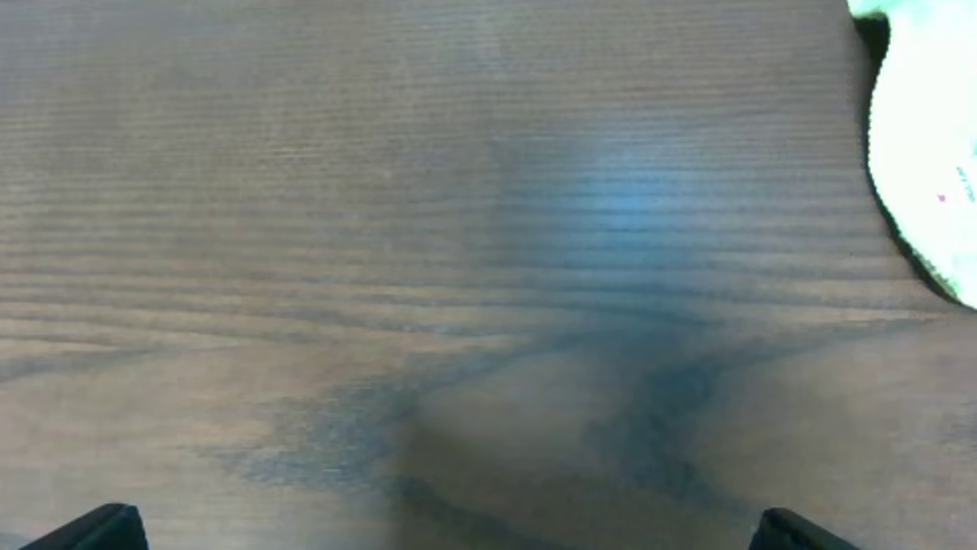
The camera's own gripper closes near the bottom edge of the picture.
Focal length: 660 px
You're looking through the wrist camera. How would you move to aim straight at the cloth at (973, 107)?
That's 18.5 centimeters right and 3.6 centimeters up.
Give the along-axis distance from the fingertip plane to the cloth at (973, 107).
Looks like 16.2 centimeters.
